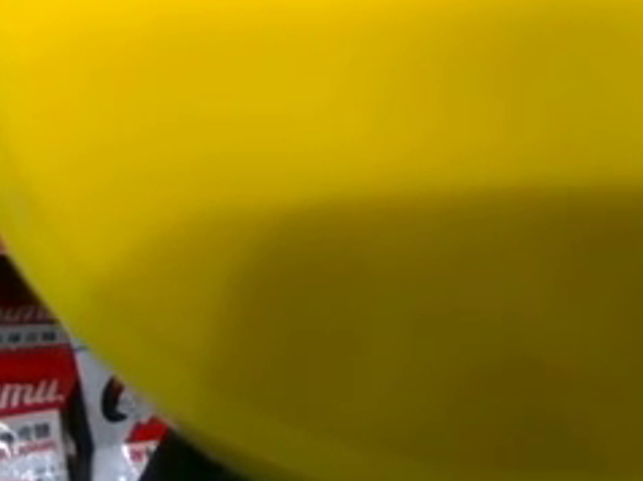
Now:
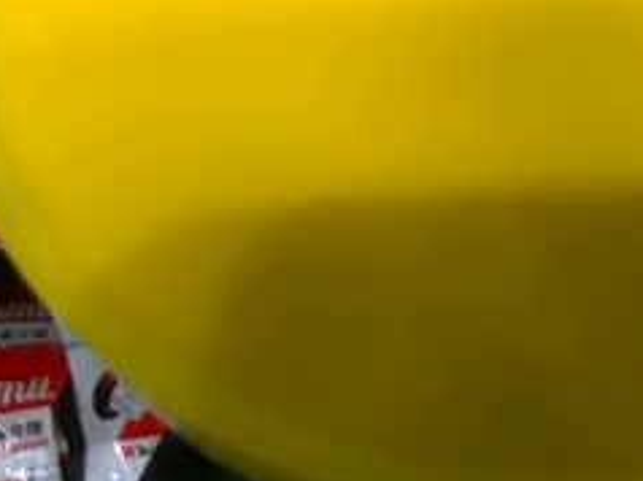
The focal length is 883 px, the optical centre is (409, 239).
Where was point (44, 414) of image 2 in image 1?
[52, 417]
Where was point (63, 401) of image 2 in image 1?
[71, 404]
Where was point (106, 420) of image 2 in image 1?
[114, 422]
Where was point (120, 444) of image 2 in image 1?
[127, 447]
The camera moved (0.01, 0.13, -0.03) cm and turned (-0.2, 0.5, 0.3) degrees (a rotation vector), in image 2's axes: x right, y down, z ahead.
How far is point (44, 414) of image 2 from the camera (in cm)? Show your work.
Match in image 1: (52, 417)
Lens distortion: small
Corrected for the turn = (52, 417) rotated by (0.2, -0.5, -0.3) degrees = (44, 416)
Parallax in y = 416 − 414 = 2 px, too small to triangulate
Estimated depth ≈ 65.7 cm
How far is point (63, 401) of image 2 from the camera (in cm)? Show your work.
Match in image 1: (71, 404)
Lens distortion: small
Corrected for the turn = (71, 404) rotated by (0.2, -0.5, -0.3) degrees = (63, 403)
Parallax in y = 403 − 401 = 2 px, too small to triangulate
Estimated depth ≈ 67.0 cm
